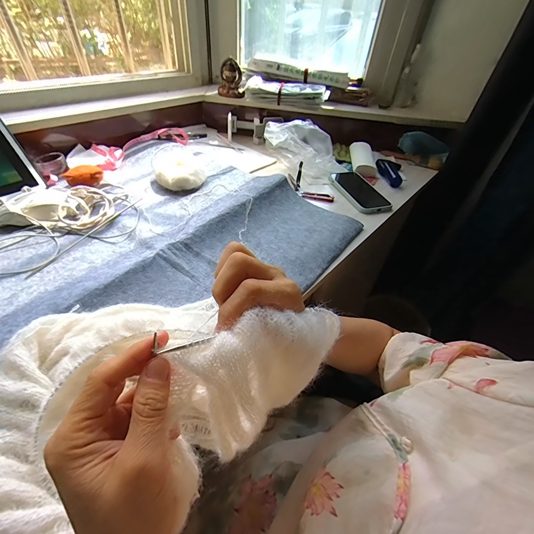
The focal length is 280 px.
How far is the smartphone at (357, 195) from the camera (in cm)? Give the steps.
Opposite edges: (336, 173), (381, 212)
Physical size across the view ~ 13.6 cm
Apparent size = sqrt((381 - 336)**2 + (212 - 173)**2) = 60 px
Depth = focal length * physical size / apparent size = 280 * 13.6 / 60 = 63.5 cm
